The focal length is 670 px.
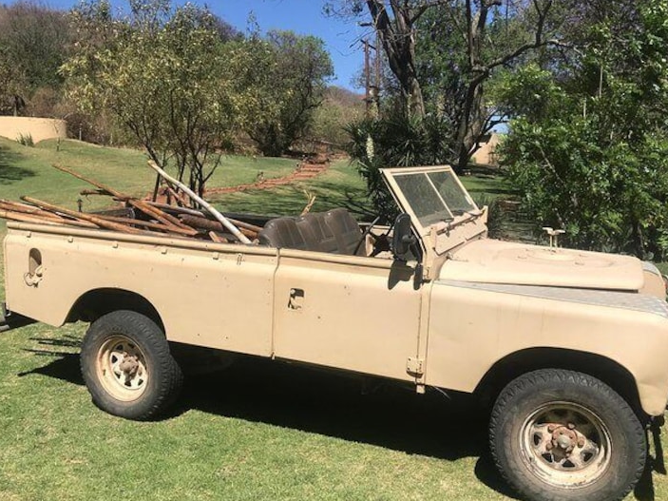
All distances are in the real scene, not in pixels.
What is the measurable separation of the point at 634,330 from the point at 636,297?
14.9 inches

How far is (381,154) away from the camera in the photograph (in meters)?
12.9

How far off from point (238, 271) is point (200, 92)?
880cm

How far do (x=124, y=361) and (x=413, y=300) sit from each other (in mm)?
2175

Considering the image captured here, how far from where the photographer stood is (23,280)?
15.7ft

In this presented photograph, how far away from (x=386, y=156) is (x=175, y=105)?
4058mm

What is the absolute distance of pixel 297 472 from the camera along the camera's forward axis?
398 centimetres

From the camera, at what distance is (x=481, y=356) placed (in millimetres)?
3593

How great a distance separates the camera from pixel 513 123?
7.76m

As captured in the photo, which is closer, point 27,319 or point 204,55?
point 27,319

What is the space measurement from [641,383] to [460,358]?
0.91 meters

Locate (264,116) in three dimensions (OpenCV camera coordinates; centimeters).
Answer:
(-149, -288, 1440)

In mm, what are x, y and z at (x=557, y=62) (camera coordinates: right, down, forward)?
(7237, -6097, 21594)

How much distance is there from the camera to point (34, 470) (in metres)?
3.95

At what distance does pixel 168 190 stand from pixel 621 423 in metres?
4.59

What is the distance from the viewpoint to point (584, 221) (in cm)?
778

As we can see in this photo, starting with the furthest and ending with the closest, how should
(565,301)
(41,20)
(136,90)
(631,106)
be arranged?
(41,20)
(136,90)
(631,106)
(565,301)

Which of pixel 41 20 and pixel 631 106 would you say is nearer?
pixel 631 106

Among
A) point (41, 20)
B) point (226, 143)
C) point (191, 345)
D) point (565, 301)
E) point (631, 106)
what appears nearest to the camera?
point (565, 301)

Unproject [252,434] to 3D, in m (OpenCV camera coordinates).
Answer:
(-0.55, 1.23, 4.47)

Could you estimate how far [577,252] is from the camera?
451 cm

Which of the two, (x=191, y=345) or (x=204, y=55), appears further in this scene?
(x=204, y=55)

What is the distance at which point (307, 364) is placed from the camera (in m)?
4.05
